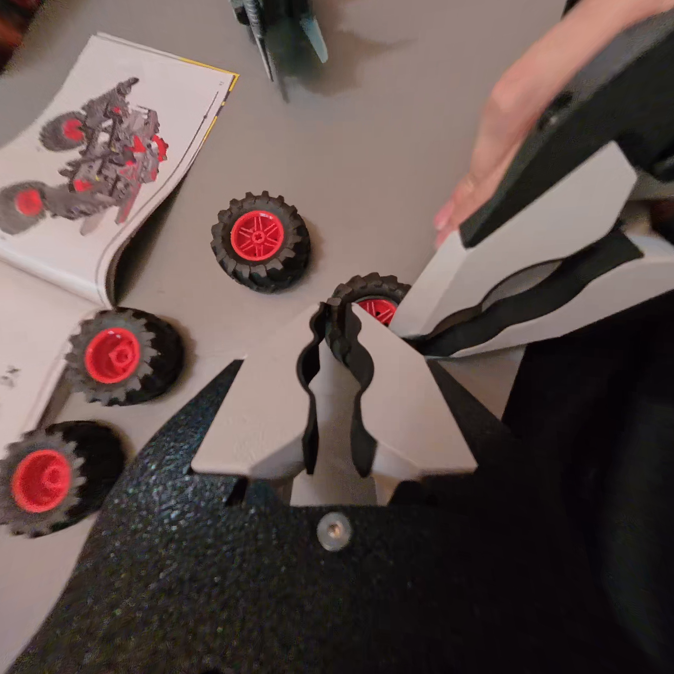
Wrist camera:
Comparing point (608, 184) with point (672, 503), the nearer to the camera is point (608, 184).
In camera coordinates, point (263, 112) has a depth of 0.20 m.
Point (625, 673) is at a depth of 0.04 m.
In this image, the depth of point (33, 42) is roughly 0.23 m.
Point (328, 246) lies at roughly 0.18 m from the camera.
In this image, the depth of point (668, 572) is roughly 0.15 m.
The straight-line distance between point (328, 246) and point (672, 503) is 0.24 m.
